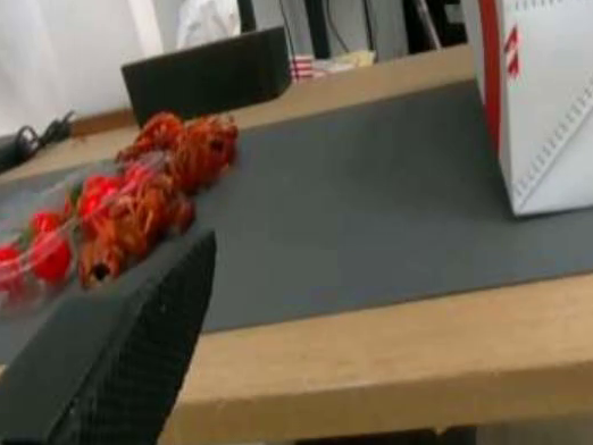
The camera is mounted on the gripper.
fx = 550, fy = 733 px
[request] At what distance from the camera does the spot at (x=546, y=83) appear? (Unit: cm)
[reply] approximately 28.9 cm
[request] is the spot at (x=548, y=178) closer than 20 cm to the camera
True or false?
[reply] false
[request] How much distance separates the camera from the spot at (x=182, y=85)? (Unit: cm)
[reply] approximately 86.6 cm
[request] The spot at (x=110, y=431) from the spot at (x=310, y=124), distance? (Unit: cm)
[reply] approximately 58.9 cm
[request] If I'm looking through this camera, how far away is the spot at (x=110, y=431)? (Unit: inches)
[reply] approximately 3.3 in
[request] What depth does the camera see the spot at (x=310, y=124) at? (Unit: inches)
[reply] approximately 26.0 in
